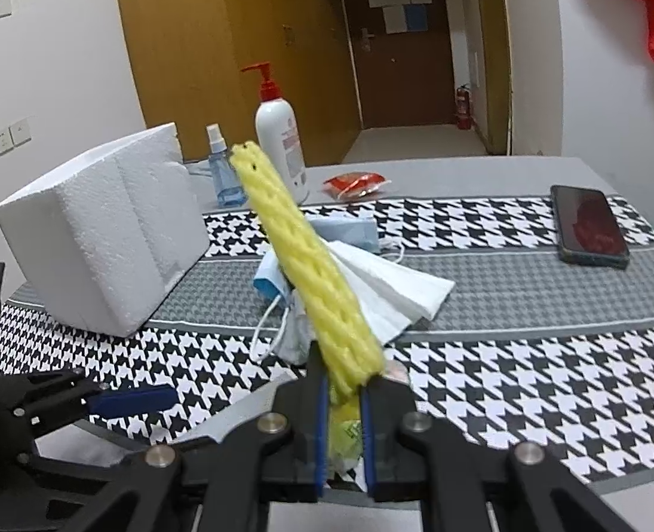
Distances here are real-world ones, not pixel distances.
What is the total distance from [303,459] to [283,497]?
10mm

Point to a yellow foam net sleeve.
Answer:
(306,268)

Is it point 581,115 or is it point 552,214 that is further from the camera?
point 581,115

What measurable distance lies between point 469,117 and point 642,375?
12.122 feet

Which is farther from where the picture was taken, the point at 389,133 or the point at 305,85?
the point at 389,133

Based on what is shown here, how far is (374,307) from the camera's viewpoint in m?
0.27

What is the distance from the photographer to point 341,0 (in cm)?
304.1

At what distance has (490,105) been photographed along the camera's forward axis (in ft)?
7.97

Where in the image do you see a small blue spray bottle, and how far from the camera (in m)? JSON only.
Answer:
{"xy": [221, 173], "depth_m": 0.522}

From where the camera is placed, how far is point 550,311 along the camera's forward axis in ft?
0.82

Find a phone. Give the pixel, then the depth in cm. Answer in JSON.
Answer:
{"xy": [589, 223], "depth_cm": 31.6}

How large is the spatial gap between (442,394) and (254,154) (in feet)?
0.60

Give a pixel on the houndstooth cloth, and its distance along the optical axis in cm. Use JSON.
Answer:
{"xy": [550, 346], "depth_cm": 22.3}

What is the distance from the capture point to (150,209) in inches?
13.30

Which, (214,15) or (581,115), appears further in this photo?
(214,15)

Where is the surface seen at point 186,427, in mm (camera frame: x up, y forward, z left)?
(-113, 226, 99)

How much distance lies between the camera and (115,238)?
0.962 ft

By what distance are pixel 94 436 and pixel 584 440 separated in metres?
0.34

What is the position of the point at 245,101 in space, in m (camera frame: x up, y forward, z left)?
(0.712, 1.455, 0.359)

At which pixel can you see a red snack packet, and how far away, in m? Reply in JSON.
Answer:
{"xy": [354, 182], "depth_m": 0.473}

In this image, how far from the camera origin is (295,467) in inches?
2.72

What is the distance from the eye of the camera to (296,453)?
2.85 inches
